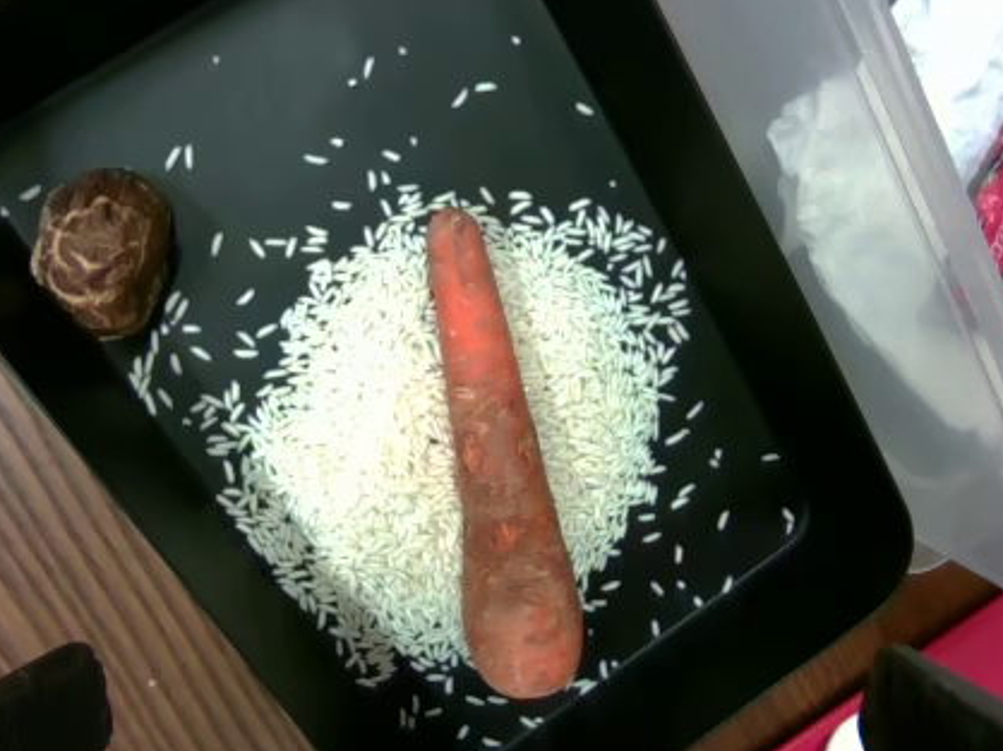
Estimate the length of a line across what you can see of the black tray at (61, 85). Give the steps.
Physical size ≈ 18.7 cm
Edge pixels: (133, 517), (701, 99)
Apparent size = √((701 - 133)² + (517 - 99)²) = 705 px
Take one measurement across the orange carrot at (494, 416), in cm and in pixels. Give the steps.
Physical size ≈ 14.1 cm
Edge pixels: (465, 212), (534, 696)
Apparent size = √((534 - 465)² + (696 - 212)²) = 489 px
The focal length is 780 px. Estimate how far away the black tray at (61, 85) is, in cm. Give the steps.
Depth = focal length · physical size / apparent size = 780 · 18.7 / 705 = 20.7 cm
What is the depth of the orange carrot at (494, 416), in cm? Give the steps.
Depth = focal length · physical size / apparent size = 780 · 14.1 / 489 = 22.5 cm
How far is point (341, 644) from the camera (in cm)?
25.3
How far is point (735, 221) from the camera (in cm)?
22.5
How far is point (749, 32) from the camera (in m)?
0.185
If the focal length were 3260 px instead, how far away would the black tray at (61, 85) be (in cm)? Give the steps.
Depth = focal length · physical size / apparent size = 3260 · 18.7 / 705 = 86.5 cm
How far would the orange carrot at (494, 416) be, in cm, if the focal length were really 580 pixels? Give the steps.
Depth = focal length · physical size / apparent size = 580 · 14.1 / 489 = 16.7 cm
